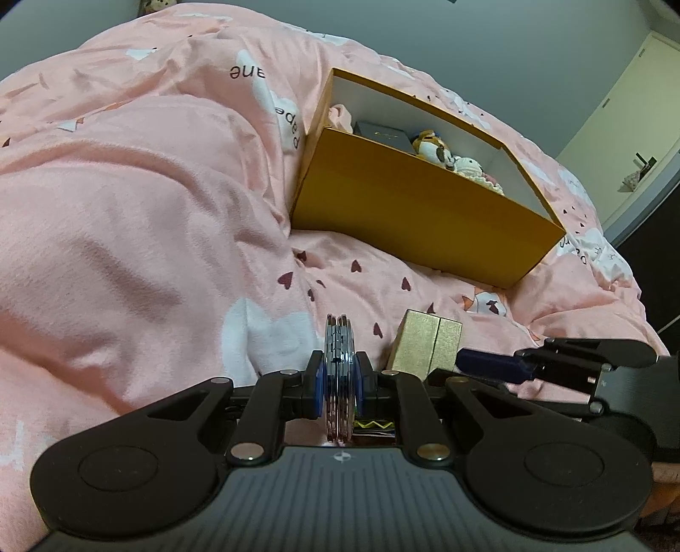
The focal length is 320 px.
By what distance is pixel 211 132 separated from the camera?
22.1 centimetres

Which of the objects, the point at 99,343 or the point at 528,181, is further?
the point at 528,181

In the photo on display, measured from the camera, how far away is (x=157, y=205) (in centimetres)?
13.3

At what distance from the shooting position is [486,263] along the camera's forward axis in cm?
33.3

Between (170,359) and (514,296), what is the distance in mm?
381

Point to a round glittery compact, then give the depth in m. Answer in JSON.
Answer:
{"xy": [339, 374], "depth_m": 0.126}

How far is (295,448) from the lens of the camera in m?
0.06

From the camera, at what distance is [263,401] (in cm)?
8.2

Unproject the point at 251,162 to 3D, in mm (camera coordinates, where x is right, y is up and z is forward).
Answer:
(-82, 110, 266)

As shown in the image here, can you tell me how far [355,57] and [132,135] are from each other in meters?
0.47

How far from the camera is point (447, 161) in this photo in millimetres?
385

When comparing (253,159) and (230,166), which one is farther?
(253,159)

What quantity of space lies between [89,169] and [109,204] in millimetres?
30

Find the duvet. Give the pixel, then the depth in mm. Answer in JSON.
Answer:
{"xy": [128, 212], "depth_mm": 116}

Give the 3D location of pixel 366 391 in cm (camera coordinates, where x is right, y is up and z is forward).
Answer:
(0.8, -3.5, 9.9)

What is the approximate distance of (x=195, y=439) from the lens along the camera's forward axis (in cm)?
6.0

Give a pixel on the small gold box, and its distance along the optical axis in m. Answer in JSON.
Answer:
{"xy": [425, 350], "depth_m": 0.209}

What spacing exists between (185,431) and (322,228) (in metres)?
0.25

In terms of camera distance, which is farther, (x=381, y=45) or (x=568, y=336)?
(x=381, y=45)

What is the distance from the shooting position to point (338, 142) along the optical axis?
229mm
